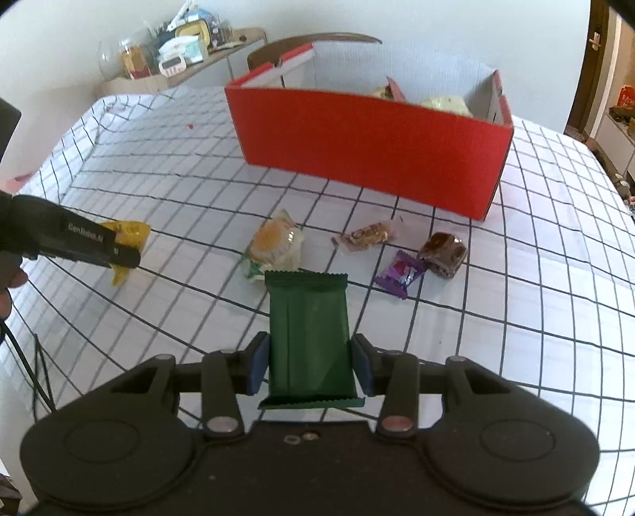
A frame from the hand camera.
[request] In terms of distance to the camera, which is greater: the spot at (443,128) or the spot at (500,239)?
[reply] The spot at (500,239)
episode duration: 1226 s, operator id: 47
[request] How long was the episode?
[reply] 1226 s
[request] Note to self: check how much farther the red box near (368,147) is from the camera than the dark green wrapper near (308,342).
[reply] Approximately 10.2cm
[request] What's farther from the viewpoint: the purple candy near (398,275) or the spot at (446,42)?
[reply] The spot at (446,42)
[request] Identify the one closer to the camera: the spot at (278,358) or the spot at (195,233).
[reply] The spot at (278,358)
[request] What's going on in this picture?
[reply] A gripper holds a wrapped item over a table with a grid-patterned cloth, with several small sweets and an open box on it, while another black gripper holds a yellow wrapper at the left.
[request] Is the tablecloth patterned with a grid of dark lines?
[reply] Yes, it's white with a dark grid pattern.
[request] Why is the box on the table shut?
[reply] It isn't, the box is open.
